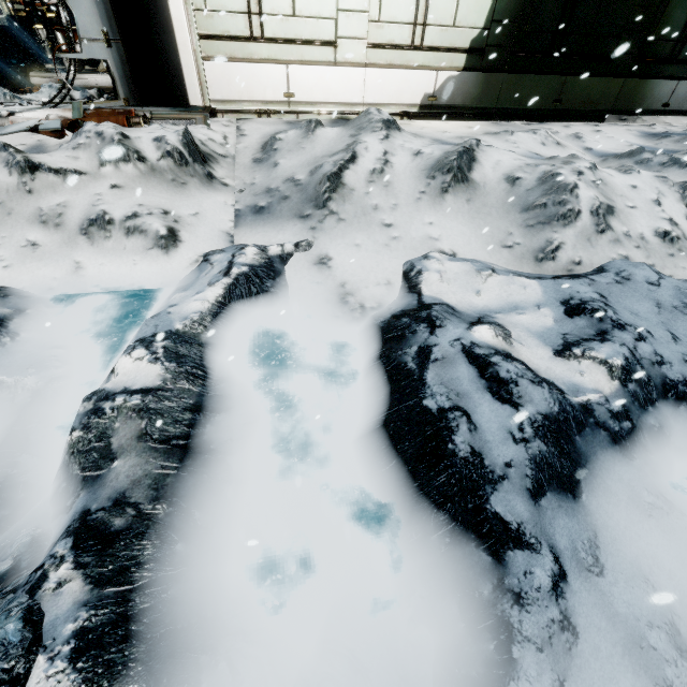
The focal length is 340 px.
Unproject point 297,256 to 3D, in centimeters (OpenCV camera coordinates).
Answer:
(-66, -127, 500)

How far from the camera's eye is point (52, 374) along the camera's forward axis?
3385 mm

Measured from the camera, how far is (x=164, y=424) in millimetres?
2742

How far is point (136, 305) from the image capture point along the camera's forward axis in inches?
179

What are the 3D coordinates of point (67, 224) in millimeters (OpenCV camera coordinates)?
(-3873, -1662, 4812)

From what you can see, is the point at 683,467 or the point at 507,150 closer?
the point at 683,467

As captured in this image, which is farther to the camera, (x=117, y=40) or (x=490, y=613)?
(x=117, y=40)

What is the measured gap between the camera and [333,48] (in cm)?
769

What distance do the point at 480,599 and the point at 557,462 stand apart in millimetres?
1131

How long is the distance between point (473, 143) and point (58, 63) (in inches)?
643

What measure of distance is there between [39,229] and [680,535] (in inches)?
300

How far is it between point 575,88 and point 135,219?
11312mm

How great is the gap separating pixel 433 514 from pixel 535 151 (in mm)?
8045

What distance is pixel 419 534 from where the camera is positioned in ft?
8.00

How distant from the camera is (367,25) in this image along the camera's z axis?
754 centimetres

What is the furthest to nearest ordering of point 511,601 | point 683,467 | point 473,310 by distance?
point 473,310 > point 683,467 > point 511,601

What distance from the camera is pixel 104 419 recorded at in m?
2.70

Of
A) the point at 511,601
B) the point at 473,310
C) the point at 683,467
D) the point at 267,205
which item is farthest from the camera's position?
the point at 267,205

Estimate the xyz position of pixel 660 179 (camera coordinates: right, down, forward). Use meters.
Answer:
(5.61, -2.90, 6.08)

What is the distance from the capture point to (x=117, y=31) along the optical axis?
691 cm

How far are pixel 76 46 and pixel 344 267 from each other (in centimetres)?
731

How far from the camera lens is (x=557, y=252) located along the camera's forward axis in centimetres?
512

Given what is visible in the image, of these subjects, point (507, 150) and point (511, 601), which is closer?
point (511, 601)
